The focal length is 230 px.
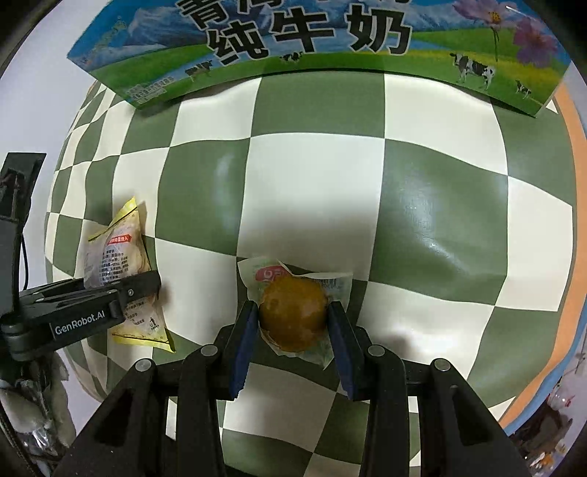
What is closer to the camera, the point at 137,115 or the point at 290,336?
the point at 290,336

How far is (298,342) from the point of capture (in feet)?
0.355

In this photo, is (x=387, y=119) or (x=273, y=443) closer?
(x=387, y=119)

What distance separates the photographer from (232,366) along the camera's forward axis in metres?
0.072

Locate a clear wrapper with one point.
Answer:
(294, 312)

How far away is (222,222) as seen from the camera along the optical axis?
0.129m

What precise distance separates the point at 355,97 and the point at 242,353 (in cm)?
13.9

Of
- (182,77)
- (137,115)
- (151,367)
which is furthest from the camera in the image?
(137,115)

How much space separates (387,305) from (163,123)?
211 millimetres

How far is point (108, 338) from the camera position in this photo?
0.567ft

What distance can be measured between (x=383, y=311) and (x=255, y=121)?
0.128 meters

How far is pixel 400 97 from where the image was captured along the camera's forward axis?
95mm

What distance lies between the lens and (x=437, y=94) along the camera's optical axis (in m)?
0.089

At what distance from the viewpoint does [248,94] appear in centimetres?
12.4

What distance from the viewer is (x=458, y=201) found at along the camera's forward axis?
8.8cm

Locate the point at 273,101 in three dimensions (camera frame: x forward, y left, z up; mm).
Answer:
(118, 11, 90)

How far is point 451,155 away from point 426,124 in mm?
21

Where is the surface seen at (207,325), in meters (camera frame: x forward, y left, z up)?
(0.136, 0.055, -0.050)
